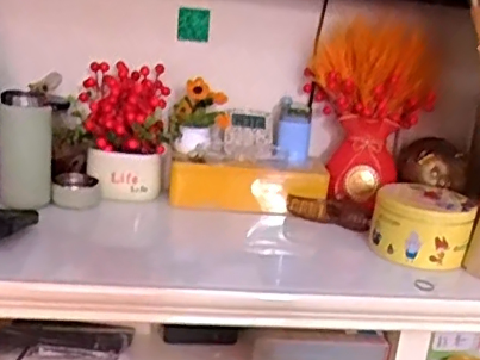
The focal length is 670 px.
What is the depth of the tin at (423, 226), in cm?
89.8
